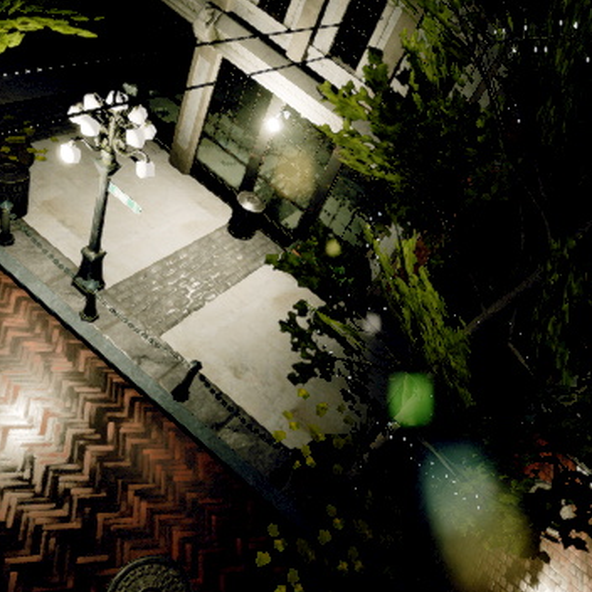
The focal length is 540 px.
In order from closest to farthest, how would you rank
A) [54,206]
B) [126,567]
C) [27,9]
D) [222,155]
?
[126,567], [27,9], [54,206], [222,155]

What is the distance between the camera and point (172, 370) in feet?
29.5

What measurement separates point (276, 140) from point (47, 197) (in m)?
4.40

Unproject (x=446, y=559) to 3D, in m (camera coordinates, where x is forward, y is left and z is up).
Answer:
(8.41, -2.41, -4.14)

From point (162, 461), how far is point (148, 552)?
1.23 metres

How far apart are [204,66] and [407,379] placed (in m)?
7.42

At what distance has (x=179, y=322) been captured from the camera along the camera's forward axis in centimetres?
966

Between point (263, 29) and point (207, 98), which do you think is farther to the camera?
point (207, 98)

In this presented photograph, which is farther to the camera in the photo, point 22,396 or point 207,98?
point 207,98

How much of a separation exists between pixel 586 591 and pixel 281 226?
29.0ft

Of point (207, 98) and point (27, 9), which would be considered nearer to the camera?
point (27, 9)

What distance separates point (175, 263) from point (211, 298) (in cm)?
101

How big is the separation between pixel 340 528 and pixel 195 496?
218cm

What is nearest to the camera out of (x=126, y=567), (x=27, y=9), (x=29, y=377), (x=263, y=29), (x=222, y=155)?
(x=126, y=567)

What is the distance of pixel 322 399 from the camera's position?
9.60 metres

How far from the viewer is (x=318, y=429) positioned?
29.9 feet

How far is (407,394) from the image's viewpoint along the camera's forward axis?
723cm

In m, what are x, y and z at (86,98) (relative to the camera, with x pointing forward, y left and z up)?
(7.20, 2.67, 2.57)

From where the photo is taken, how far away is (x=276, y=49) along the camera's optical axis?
9545mm

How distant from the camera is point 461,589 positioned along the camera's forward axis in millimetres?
8177

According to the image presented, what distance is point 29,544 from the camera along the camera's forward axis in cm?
693

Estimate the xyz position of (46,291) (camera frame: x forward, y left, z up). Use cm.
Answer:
(914, 397, 8)

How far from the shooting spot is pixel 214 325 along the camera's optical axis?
388 inches
